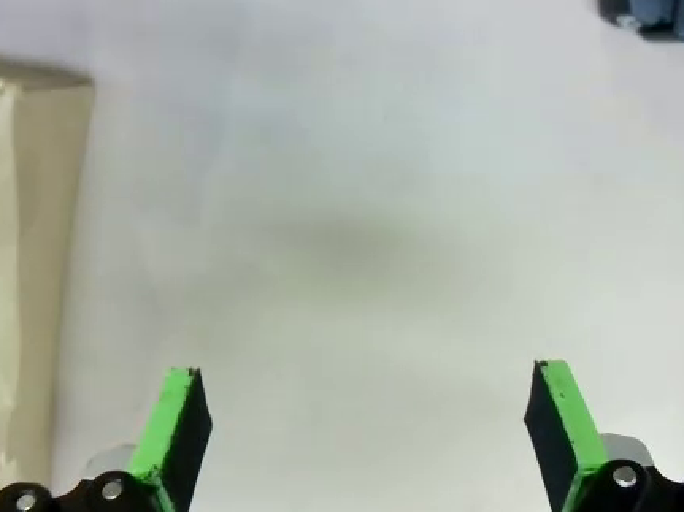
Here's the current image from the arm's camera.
The camera is separated from the box wall near (3, 162) by 13.9 centimetres.
For the spot at (321, 428) versus the spot at (113, 103), closer to the camera is the spot at (113, 103).
The segment joining the spot at (243, 259) and the spot at (265, 500) has a length of 13.2 centimetres.
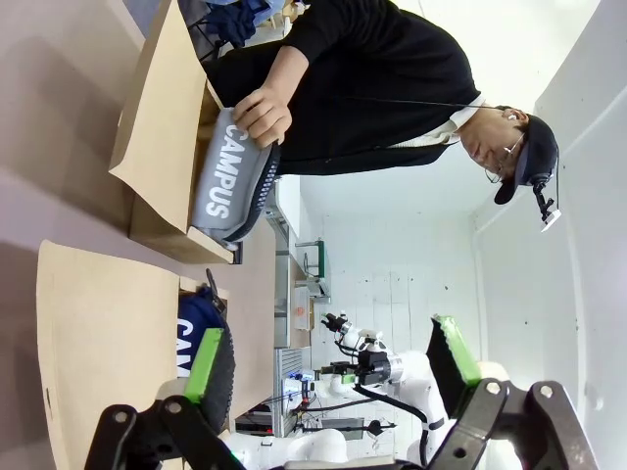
The camera is separated from the grey pouch near (230, 180) by 49.6 centimetres.
For the spot at (62, 90) versus the spot at (326, 220), closer to the camera is the spot at (62, 90).
The segment joining the grey pouch near (230, 180) and the spot at (565, 305) has a length of 253.8 centimetres.
